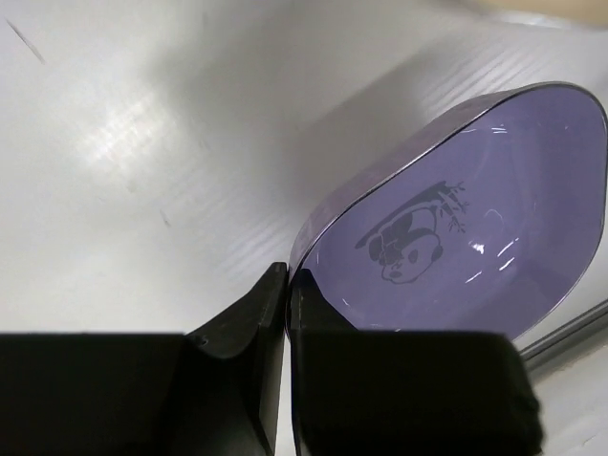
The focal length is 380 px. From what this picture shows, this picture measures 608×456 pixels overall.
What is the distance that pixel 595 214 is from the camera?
173mm

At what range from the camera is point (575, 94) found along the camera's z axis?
0.14m

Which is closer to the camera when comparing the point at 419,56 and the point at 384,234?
the point at 384,234

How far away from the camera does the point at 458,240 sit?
190 mm

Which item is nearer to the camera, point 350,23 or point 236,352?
point 236,352

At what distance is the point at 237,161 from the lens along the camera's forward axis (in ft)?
0.68

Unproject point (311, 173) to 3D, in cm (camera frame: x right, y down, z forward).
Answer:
(0.4, -3.1, 21.6)

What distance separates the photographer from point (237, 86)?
189 millimetres

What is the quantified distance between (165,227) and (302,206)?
8.0 cm

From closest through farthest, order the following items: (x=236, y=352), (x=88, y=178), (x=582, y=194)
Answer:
(x=236, y=352) < (x=582, y=194) < (x=88, y=178)

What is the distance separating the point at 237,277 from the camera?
23.8cm

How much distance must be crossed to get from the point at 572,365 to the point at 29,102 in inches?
17.42

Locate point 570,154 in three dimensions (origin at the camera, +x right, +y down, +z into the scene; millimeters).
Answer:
(117, -32, 163)

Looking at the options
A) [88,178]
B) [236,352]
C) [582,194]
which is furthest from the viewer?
[88,178]

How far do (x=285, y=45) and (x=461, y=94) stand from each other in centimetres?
10.2

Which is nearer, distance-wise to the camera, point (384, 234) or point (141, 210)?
point (384, 234)

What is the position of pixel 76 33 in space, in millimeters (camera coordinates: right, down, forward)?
(-102, -88, 169)

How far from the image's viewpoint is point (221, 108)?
19.3 centimetres

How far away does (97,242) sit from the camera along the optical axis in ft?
0.70

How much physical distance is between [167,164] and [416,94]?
0.14 meters

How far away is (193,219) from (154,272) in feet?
0.14

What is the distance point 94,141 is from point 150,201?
0.04 meters

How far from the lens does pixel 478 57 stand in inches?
7.98
